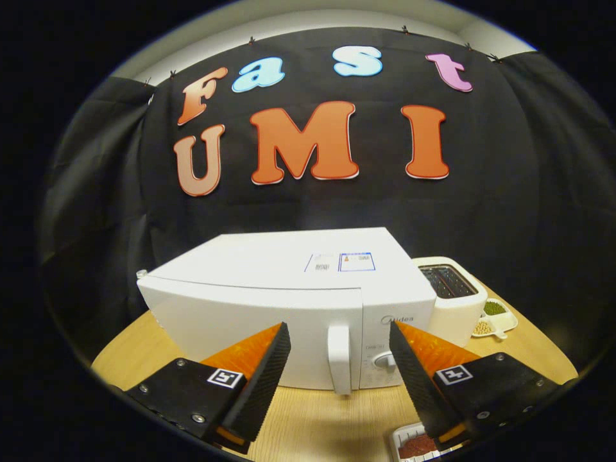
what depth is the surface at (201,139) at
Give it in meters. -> Its depth is about 0.691 meters.
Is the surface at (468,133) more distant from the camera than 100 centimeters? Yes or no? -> No
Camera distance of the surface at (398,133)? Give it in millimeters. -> 541 millimeters or so.
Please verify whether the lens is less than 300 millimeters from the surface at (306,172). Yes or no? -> No
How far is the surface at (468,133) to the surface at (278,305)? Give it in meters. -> That's roughly 0.791 meters.
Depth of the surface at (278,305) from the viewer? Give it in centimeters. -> Its depth is about 18.3 centimeters.
